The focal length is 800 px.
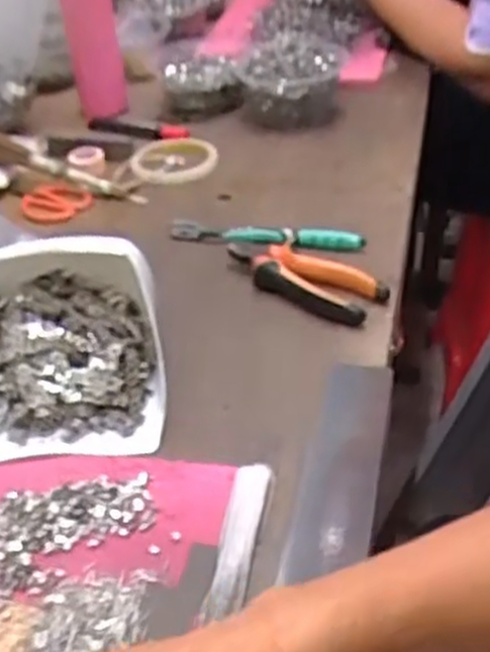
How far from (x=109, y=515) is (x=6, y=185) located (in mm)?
524

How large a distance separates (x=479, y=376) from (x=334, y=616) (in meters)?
0.627

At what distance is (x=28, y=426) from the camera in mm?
549

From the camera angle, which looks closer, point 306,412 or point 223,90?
point 306,412

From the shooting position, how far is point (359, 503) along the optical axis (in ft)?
1.596

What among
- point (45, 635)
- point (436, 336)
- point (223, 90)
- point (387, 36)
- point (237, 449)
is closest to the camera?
point (45, 635)

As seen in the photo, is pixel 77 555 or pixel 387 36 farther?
pixel 387 36

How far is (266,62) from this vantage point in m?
0.987

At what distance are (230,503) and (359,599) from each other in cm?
15.7

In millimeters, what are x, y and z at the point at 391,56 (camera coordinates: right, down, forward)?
(191, -351, 1096)

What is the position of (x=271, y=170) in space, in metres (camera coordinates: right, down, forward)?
(0.028, -0.166, 0.882)

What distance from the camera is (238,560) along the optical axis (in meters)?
0.455

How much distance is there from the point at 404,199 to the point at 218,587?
0.506 meters

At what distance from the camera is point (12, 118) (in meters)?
0.977

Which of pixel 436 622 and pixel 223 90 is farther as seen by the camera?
pixel 223 90

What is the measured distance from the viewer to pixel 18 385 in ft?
1.853

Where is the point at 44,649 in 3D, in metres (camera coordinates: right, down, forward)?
(-0.108, 0.174, 0.410)

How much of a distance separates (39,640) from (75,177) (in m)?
0.563

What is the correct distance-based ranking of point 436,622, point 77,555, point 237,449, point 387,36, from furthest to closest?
point 387,36 > point 237,449 > point 77,555 > point 436,622

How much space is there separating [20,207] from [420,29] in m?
0.742

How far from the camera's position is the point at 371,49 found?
1.092m

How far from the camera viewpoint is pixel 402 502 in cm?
111.9

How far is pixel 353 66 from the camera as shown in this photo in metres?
1.049
